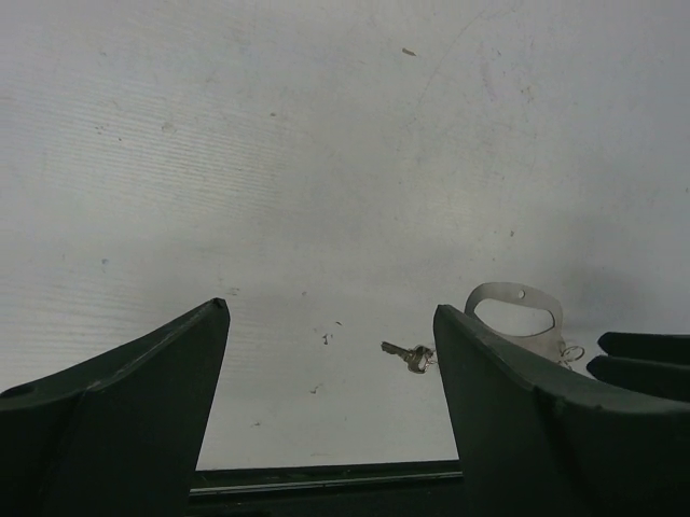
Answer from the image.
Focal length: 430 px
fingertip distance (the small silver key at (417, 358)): 24.4 cm
